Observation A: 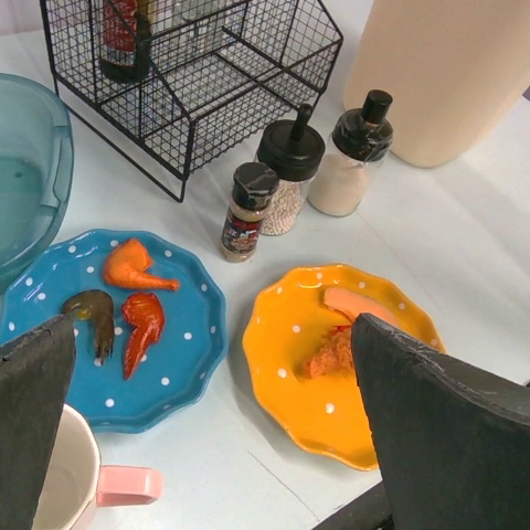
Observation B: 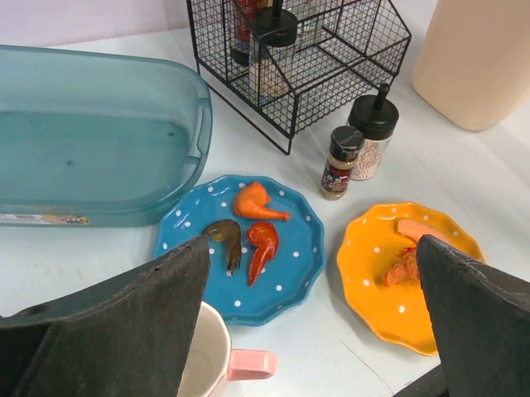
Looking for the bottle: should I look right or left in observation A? Right.
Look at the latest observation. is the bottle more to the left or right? Right.
